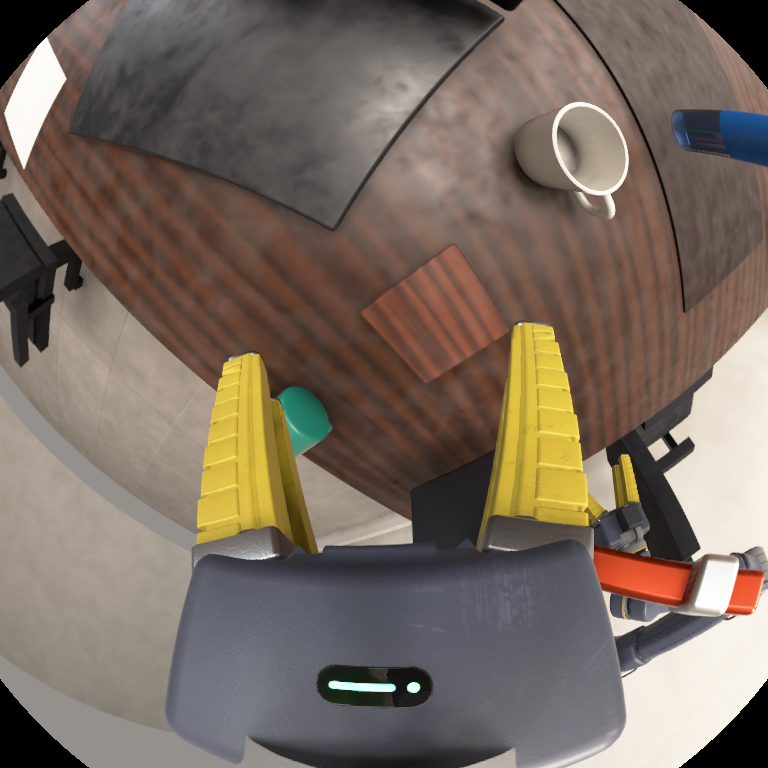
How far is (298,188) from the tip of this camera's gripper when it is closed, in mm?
233

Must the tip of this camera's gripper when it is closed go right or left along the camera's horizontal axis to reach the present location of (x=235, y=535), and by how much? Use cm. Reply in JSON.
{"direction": "left", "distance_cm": 3.7}

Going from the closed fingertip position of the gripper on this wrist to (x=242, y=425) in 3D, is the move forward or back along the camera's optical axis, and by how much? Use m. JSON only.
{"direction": "back", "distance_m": 0.055}

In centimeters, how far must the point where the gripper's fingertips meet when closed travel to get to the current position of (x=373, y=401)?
29.0

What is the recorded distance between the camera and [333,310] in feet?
1.135

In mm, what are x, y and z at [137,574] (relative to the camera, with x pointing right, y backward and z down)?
(-3642, -2537, 2815)

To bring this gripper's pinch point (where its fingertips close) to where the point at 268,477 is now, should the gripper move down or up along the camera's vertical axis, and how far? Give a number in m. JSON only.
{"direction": "down", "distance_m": 0.033}

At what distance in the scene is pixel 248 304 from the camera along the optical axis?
1.106 feet

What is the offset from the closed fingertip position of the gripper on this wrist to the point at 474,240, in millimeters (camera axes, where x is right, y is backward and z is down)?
(100, -144, -154)

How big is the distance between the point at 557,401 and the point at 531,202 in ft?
0.978

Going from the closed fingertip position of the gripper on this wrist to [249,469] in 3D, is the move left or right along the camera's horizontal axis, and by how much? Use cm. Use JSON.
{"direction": "left", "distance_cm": 4.1}

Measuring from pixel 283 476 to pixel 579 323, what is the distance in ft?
1.371

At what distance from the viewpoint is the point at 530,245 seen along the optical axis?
0.948ft

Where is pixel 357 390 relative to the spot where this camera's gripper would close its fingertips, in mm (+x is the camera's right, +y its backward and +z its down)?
(-40, -275, 17)

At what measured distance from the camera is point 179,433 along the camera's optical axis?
1658mm

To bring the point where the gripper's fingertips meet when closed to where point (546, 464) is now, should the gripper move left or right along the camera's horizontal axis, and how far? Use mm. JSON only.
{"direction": "right", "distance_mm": 39}

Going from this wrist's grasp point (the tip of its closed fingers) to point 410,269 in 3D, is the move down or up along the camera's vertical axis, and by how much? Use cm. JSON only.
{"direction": "up", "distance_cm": 12.3}

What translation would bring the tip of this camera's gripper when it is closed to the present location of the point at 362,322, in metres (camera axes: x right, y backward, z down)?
(-0.029, -0.210, -0.069)

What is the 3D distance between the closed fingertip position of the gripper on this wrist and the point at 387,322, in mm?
212

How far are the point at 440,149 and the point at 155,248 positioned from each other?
37.3cm
